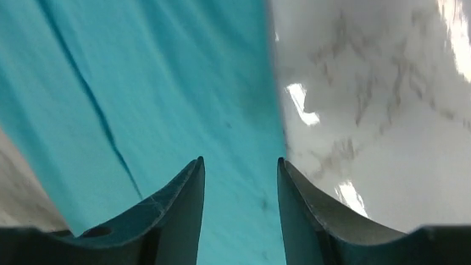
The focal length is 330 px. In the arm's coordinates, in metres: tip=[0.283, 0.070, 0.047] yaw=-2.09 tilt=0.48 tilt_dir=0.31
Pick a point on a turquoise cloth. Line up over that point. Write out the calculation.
Turquoise cloth: pixel (122, 60)
Where the gripper would land: (263, 128)
Error right in the image ≈ -0.083 m
Error up in the image ≈ 0.029 m
Image right, in the arm's axes = (cos(yaw), sin(yaw)) = (cos(-2.09), sin(-2.09)) = (-0.496, -0.868)
Image up, in the arm's axes = (-sin(yaw), cos(yaw)) = (0.868, -0.496)
Move = error right × image right + error up × image up = -0.083 × (-0.496, -0.868) + 0.029 × (0.868, -0.496) = (0.066, 0.058) m
New position = tip + move = (0.283, 0.070) + (0.066, 0.058) = (0.349, 0.128) m
Distance to move = √(0.066² + 0.058²) = 0.088 m
Already lined up (within 0.02 m)? 0.088 ≥ 0.02, so no
